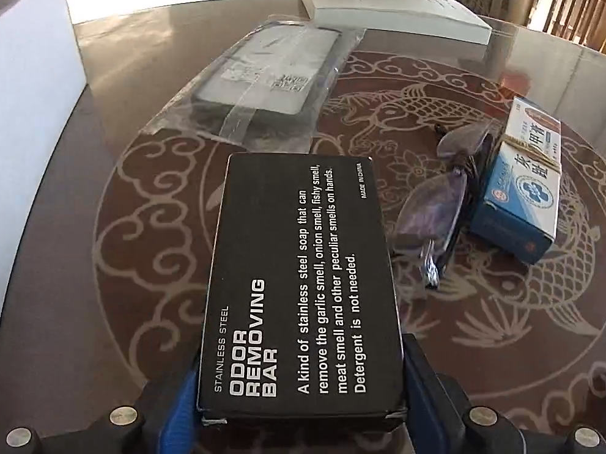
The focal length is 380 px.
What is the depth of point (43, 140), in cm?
19.1
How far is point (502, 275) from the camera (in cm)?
16.5
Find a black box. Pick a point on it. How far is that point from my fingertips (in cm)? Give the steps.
Where the fingertips would meet: at (299, 347), depth ≈ 13.1 cm
Black box: at (300, 324), depth ≈ 10.7 cm
Forward = object depth - fingertip depth = 10.7 - 13.1 = -2.4 cm
Right of the fingertips ≈ 0.0 cm
Down from the fingertips ≈ -1.3 cm
Straight-line distance = √(forward² + right² + down²) = √((-2.4)² + 0.0² + (-1.3)²) = 2.7 cm
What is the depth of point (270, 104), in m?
0.22
